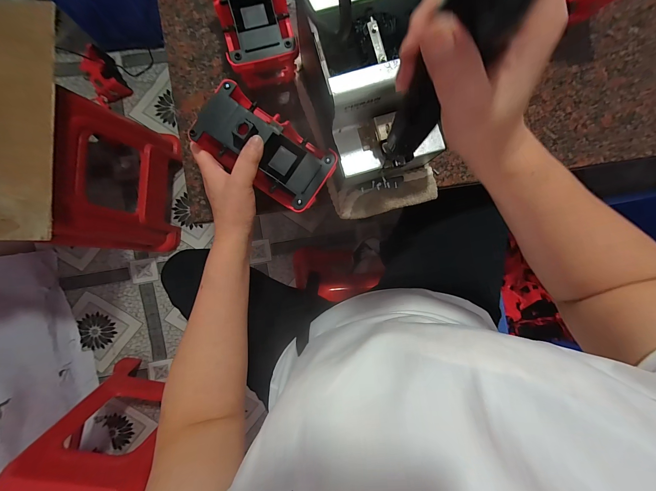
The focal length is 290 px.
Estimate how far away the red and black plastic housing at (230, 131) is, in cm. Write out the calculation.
Edge pixels: (203, 105), (321, 189)
Real span ≈ 16.0 cm
Span in pixels = √((321 - 203)² + (189 - 105)²) = 145 px
Distance from the camera = focal length × real span / span in pixels = 290 × 16.0 / 145 = 32.0 cm
